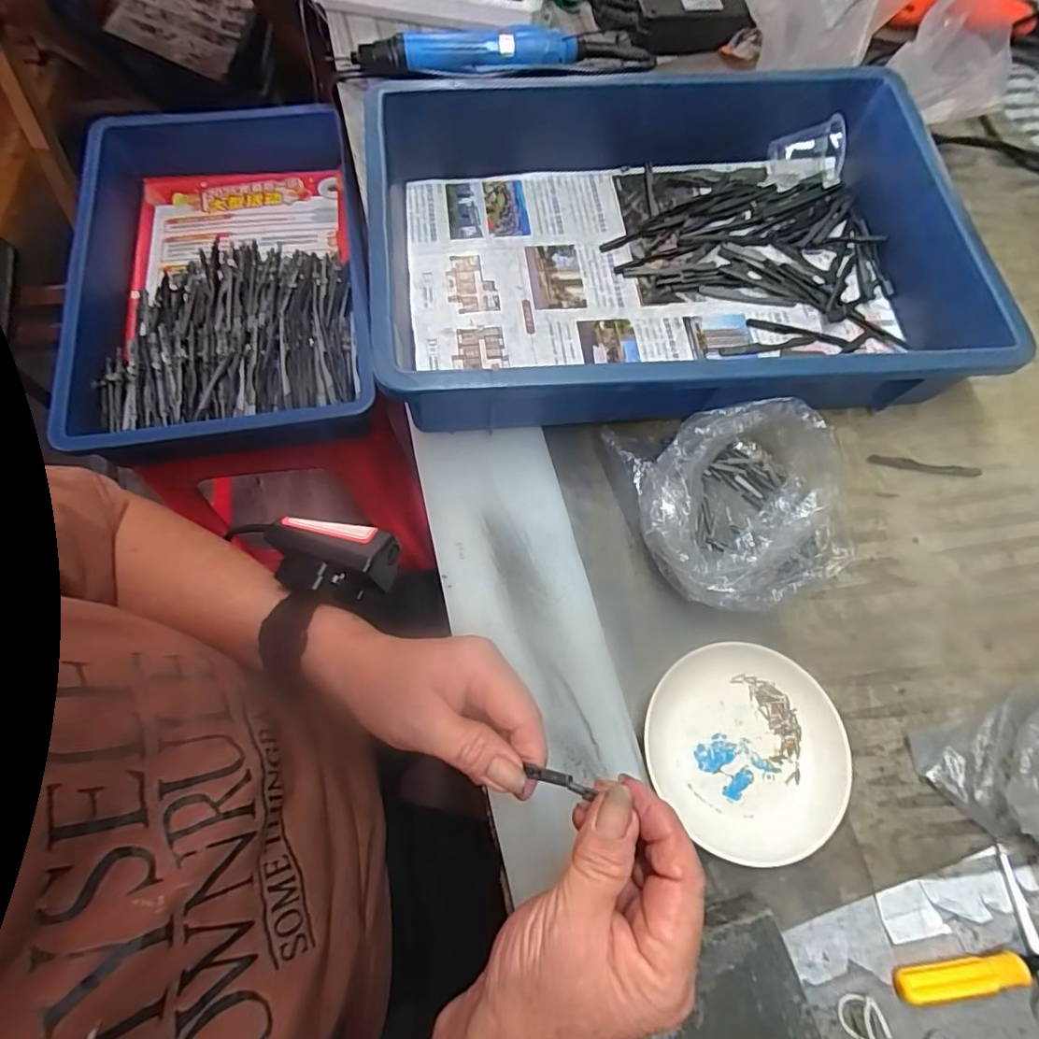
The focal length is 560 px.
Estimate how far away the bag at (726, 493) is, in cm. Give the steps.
Opposite edges: (621, 509), (841, 466)
Physical span ≈ 14.8 cm
Span in the image = sqrt((841 - 621)^2 + (509 - 466)^2) = 224 px
Depth = focal length * physical span / span in the image = 560 * 14.8 / 224 = 37.0 cm
